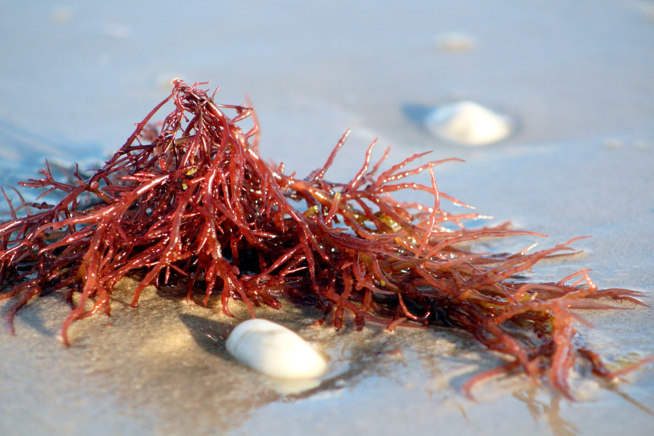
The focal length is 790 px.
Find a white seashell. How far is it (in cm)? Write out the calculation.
Pixel: (274, 350)
Opposite edges: (229, 335), (325, 370)
Apparent size = sqrt((325 - 229)^2 + (370 - 335)^2) = 102 px
Physical size ≈ 2.3 cm
Distance from the camera = focal length * physical size / apparent size = 790 * 2.3 / 102 = 17.8 cm
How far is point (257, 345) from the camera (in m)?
0.18
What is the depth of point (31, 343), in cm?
18.4
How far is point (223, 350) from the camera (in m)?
0.19
